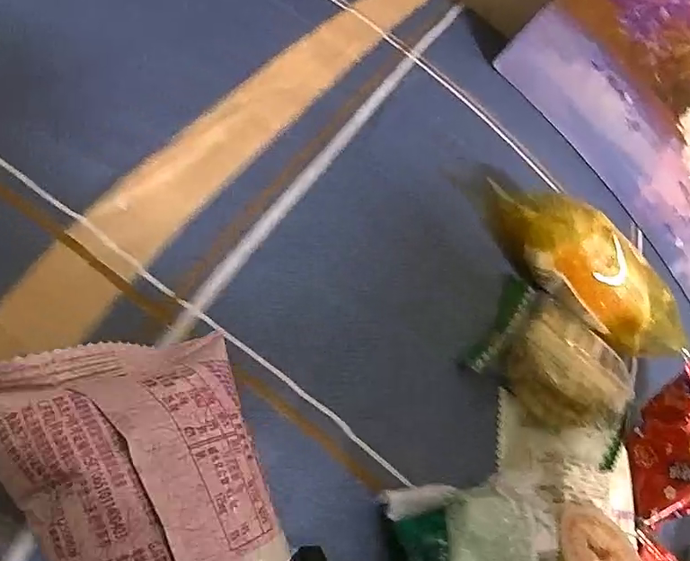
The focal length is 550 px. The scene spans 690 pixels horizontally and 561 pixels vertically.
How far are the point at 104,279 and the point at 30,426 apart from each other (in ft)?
0.250

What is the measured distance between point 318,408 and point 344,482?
2.4 centimetres

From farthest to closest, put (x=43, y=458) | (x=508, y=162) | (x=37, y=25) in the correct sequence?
(x=508, y=162)
(x=37, y=25)
(x=43, y=458)

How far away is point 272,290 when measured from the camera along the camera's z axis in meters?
0.176

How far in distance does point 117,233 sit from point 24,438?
0.091 metres

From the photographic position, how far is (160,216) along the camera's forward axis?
0.168 meters

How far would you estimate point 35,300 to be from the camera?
135 millimetres

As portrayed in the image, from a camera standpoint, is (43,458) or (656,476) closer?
(43,458)

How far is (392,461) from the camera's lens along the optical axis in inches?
6.76

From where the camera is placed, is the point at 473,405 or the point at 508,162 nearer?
the point at 473,405

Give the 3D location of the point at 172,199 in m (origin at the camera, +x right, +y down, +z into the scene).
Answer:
(-0.055, -0.028, 0.174)

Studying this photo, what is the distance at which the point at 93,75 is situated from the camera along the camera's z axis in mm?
184

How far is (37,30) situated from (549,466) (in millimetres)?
263

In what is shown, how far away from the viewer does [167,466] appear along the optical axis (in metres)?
0.086

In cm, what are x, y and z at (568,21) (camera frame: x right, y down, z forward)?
(15.9, -18.0, 32.3)

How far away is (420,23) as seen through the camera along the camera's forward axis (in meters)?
0.339

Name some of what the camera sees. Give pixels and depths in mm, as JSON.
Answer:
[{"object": "pink snack packet", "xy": [145, 522], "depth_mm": 80}]

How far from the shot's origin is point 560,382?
196mm
